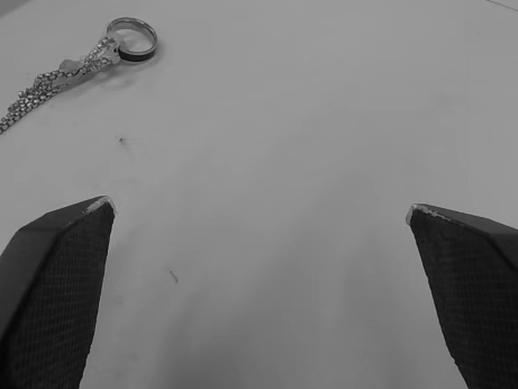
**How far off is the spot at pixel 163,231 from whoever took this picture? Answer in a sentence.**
From where the picture was taken, the spot at pixel 163,231 is about 129 mm away.

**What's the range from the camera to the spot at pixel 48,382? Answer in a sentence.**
The estimated depth of the spot at pixel 48,382 from the camera is 64 mm.

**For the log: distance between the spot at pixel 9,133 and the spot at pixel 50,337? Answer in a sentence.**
From the spot at pixel 9,133 to the spot at pixel 50,337 it is 111 mm.

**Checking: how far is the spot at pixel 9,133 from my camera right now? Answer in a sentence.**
The spot at pixel 9,133 lies at roughly 149 mm from the camera.

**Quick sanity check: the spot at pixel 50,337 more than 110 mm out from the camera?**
Nope.

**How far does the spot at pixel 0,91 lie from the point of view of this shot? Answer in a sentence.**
From the viewpoint of this photo, the spot at pixel 0,91 is 160 mm away.

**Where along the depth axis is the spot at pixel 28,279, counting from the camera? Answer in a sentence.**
The depth of the spot at pixel 28,279 is 61 mm.

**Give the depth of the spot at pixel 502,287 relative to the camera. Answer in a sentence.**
The camera sees the spot at pixel 502,287 at a depth of 72 mm.

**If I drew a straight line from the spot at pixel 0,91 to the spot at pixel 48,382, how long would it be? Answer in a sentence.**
In the real scene, the spot at pixel 0,91 and the spot at pixel 48,382 are separated by 136 mm, point to point.

